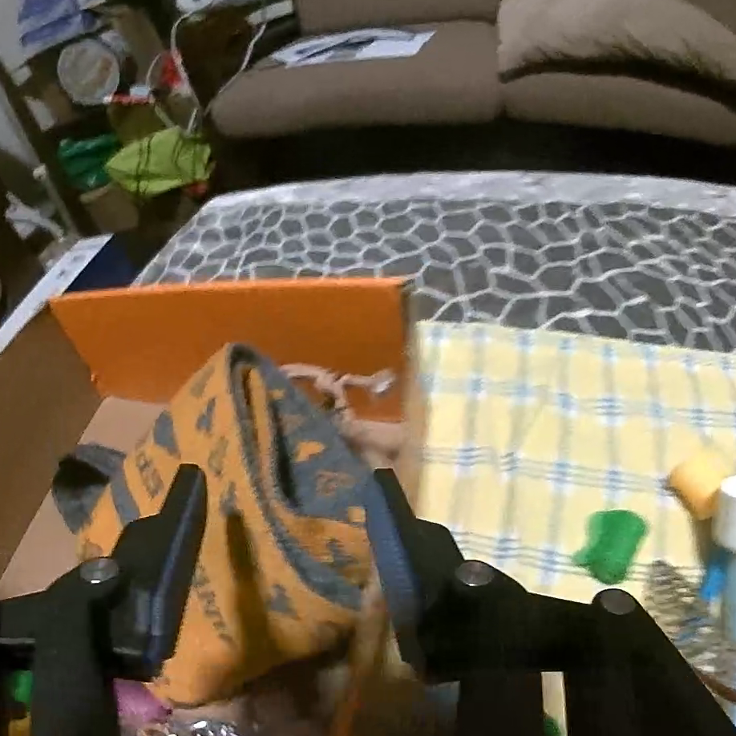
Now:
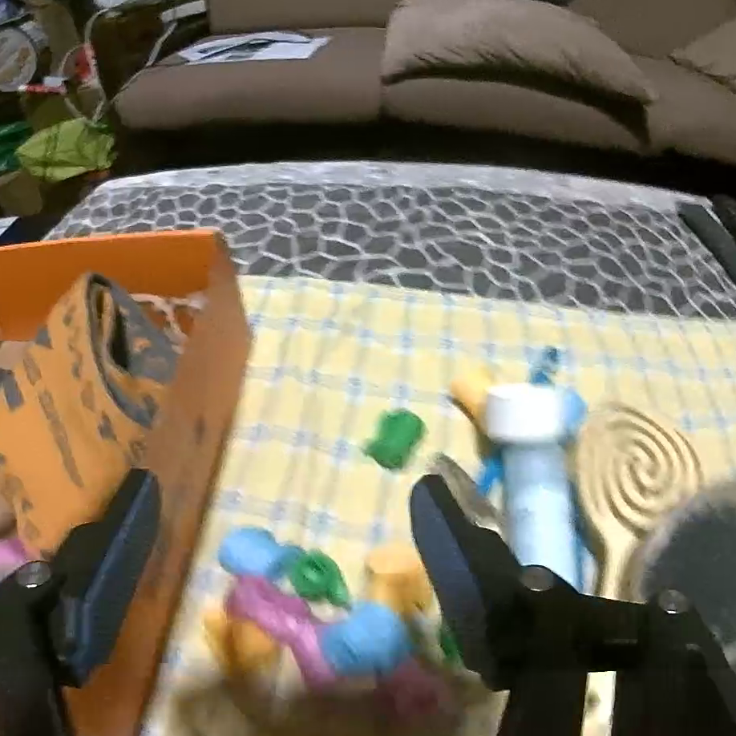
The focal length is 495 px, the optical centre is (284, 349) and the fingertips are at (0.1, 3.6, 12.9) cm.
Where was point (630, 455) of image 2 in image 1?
out of view
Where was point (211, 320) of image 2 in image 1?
[402, 411]
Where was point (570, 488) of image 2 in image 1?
out of view
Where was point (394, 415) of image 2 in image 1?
[613, 517]
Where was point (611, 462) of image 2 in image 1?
out of view
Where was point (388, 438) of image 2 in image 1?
[607, 548]
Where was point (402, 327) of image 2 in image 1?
[603, 389]
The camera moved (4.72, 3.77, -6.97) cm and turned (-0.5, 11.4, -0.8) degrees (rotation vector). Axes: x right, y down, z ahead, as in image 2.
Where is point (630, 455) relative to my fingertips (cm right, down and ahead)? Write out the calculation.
Same point in image 1: out of view, so can't triangulate
Estimated depth ~ 20.7 cm
Right of the camera ~ 18.0 cm
Down from the camera ~ 5.5 cm
Offset = (right, down, depth) - fingertips = (18.0, 5.5, 20.7) - (0.1, 3.6, 12.9) = (17.9, 1.9, 7.8) cm
Between the fingers? no
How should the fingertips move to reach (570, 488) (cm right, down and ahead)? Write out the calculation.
Same point in image 1: out of view, so can't triangulate
Estimated depth ~ 21.0 cm
Right of the camera ~ 14.2 cm
Down from the camera ~ 6.9 cm
Offset = (right, down, depth) - fingertips = (14.2, 6.9, 21.0) - (0.1, 3.6, 12.9) = (14.1, 3.3, 8.1) cm
Between the fingers? no
